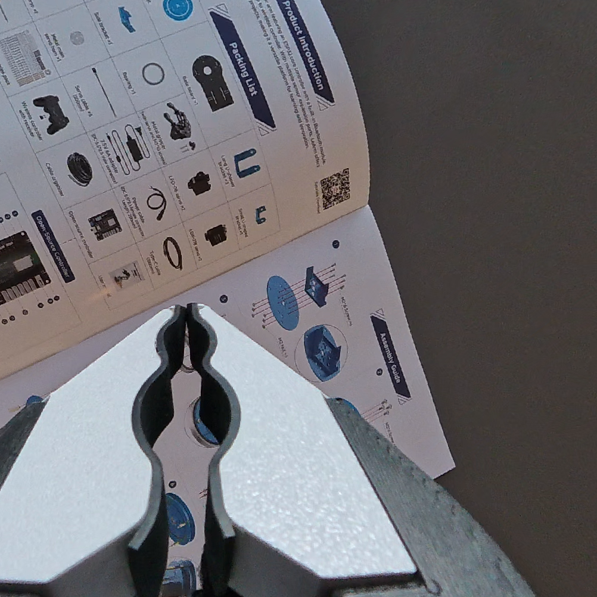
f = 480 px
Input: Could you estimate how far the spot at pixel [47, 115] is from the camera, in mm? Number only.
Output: 241
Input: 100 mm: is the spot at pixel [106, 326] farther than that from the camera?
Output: yep
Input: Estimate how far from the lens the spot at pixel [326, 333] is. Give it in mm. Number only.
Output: 336
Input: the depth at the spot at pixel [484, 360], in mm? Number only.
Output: 396
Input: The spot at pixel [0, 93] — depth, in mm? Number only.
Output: 233
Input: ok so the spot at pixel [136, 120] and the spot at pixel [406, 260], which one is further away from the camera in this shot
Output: spot at pixel [406, 260]
